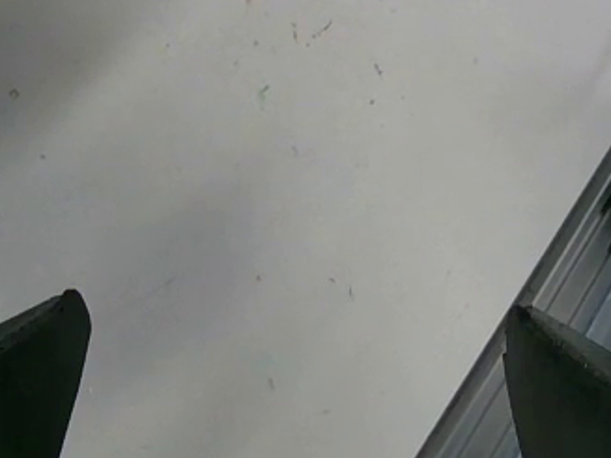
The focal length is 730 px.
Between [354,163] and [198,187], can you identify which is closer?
[198,187]

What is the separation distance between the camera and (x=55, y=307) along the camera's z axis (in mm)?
137

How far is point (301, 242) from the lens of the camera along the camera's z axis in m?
0.33

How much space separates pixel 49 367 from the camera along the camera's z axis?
0.13 m

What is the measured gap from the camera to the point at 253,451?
1.083 feet

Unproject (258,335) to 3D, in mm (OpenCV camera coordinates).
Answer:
(-20, 47, 324)

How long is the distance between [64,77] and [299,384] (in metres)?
0.17

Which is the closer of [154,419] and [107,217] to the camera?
[107,217]

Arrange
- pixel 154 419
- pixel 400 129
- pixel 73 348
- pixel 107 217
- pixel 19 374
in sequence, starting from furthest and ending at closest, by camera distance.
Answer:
pixel 400 129 → pixel 154 419 → pixel 107 217 → pixel 73 348 → pixel 19 374

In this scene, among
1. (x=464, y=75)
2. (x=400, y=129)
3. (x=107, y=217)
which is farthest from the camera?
(x=464, y=75)

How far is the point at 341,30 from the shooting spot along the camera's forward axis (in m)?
0.33

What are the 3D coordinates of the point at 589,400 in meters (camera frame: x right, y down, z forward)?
(0.040, 0.024, 0.101)

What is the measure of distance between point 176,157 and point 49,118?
52mm

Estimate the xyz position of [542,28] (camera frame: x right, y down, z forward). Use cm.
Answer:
(14.2, -12.0, 43.3)

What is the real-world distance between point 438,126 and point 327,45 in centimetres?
8.5

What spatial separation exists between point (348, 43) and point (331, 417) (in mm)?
180

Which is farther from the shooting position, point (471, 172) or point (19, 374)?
point (471, 172)

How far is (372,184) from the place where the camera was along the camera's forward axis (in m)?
0.36

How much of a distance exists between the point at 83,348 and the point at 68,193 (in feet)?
0.40

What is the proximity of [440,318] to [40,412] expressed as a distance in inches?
11.90

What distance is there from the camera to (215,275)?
0.30 m

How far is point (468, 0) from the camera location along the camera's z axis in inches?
15.22

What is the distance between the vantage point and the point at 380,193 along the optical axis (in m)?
0.36
